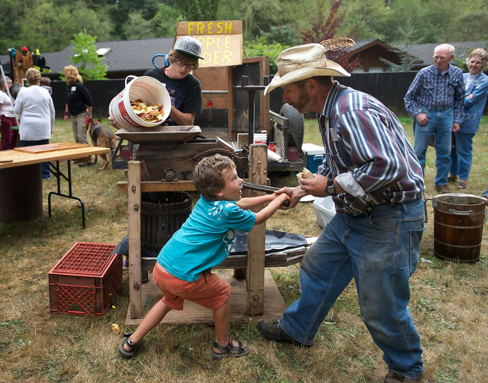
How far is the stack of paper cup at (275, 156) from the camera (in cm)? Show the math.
Edges: (267, 151), (283, 160)
True span ≈ 29.4 cm
Span in pixels = √((283 - 267)² + (160 - 151)²) = 18 px
Focal length ≈ 430 px
Distance from the camera = focal length · true span / span in pixels = 430 · 29.4 / 18 = 702.3 cm
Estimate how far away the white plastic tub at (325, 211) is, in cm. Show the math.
Edges: (323, 197), (323, 227)
True span ≈ 37.0 cm
Span in pixels = 227 - 197 = 30 px
Distance from the camera = focal length · true span / span in pixels = 430 · 37.0 / 30 = 530.3 cm
